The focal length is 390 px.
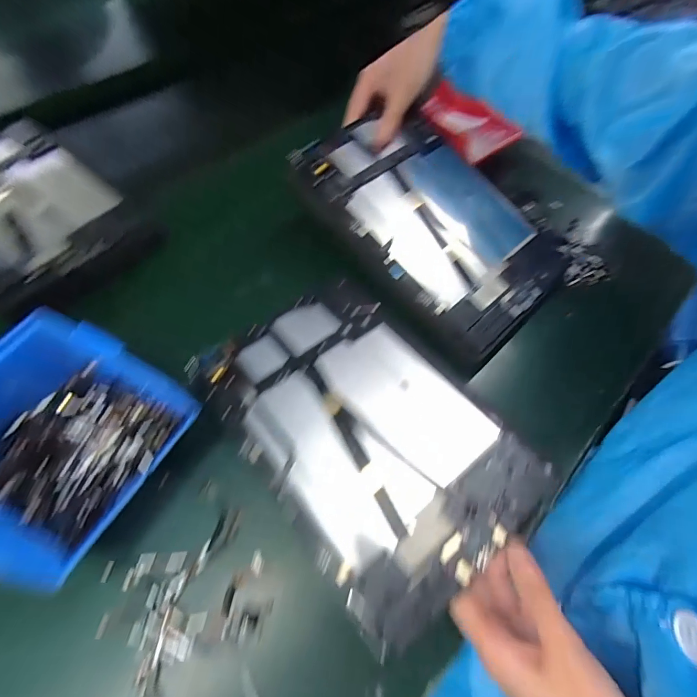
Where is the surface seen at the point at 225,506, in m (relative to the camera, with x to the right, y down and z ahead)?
(-0.086, 0.113, 0.276)

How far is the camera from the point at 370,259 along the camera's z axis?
0.340 metres

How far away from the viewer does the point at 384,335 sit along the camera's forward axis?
317mm

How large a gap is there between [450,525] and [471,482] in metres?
0.031

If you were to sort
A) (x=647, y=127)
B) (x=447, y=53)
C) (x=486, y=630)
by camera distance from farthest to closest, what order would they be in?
1. (x=447, y=53)
2. (x=647, y=127)
3. (x=486, y=630)

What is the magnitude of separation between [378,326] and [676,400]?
0.211 m

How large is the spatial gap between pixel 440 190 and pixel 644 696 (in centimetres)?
37.7

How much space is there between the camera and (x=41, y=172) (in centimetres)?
43.4

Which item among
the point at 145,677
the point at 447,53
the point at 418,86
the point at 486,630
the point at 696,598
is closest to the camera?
the point at 696,598

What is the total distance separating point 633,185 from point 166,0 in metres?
0.973

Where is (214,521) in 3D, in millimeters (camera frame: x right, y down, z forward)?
(-92, 121, 272)

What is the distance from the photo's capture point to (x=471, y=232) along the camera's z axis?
0.364 m

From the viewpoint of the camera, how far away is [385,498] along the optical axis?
9.58 inches

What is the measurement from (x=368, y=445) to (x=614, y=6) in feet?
2.756

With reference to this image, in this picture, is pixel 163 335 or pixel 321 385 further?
pixel 163 335

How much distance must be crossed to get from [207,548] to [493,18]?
45.3 centimetres

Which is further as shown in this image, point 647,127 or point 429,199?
point 429,199

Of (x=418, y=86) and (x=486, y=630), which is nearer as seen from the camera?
(x=486, y=630)

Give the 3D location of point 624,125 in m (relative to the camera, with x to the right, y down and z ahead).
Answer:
(0.213, -0.170, 0.294)

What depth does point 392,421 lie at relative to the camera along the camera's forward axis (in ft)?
0.900

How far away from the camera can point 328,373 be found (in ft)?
0.981

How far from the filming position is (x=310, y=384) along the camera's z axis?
0.291 m

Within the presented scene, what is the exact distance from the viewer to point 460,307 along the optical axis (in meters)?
0.327
